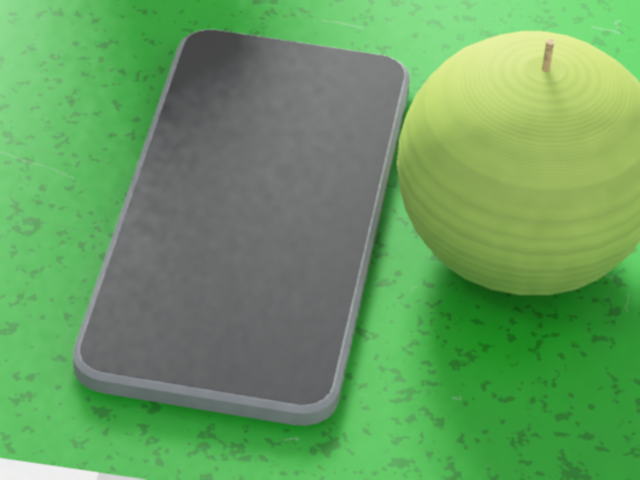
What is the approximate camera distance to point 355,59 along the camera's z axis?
0.74m

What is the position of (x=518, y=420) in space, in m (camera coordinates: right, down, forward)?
(0.056, 0.051, 0.648)

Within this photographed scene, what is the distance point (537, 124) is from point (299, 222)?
8.9 cm

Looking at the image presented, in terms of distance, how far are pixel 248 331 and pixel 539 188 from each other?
0.09m

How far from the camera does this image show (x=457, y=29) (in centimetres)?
77.0

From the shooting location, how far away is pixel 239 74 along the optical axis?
2.414ft

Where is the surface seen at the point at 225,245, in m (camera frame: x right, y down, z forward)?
(-0.028, 0.002, 0.680)

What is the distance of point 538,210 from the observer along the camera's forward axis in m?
0.64

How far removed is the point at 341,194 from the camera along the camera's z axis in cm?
69.8

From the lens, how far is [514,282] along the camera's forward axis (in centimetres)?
65.4

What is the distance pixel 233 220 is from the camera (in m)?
0.69

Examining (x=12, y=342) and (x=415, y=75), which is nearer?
(x=12, y=342)

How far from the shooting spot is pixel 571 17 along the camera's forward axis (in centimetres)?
77.8

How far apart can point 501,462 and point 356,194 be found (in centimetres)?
10.5

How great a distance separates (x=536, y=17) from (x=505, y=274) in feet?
0.50

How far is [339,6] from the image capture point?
776mm

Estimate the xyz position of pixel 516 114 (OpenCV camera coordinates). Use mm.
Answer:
(54, -35, 636)

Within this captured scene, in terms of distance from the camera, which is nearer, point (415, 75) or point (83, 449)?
point (83, 449)

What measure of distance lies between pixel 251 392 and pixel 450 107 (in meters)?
0.10

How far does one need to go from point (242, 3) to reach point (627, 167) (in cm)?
18.4
